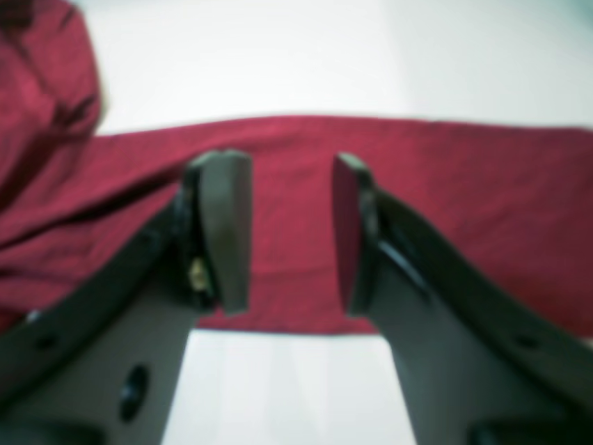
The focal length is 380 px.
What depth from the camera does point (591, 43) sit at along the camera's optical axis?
0.751 ft

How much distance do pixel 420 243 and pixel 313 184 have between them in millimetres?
144

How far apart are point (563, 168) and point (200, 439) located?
22.8 cm

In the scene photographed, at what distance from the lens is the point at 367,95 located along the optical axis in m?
0.24

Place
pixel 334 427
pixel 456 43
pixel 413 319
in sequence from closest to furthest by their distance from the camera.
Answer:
pixel 413 319 → pixel 334 427 → pixel 456 43

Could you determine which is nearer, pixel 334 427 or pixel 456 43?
pixel 334 427

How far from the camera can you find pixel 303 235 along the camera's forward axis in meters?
0.21

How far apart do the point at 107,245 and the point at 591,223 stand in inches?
10.34

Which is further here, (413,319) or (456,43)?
(456,43)

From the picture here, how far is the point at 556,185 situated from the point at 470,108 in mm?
63

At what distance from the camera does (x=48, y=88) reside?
27.7cm

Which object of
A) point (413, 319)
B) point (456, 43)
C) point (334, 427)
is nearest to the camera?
point (413, 319)

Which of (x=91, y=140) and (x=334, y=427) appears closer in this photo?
(x=334, y=427)

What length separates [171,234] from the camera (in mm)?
85

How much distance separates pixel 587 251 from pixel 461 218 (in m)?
0.06

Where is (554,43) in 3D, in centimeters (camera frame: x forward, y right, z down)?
(23.3, 15.8, -11.0)

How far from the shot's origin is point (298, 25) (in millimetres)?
266

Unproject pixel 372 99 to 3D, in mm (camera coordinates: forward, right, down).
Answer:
(235, 47, -76)

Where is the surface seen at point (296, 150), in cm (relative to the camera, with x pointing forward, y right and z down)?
(22.9, 0.0, -4.4)

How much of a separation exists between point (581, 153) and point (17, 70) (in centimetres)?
38.8

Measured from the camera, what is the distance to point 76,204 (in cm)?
23.2

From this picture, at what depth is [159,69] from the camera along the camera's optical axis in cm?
26.8

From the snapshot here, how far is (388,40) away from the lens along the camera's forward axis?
250 mm
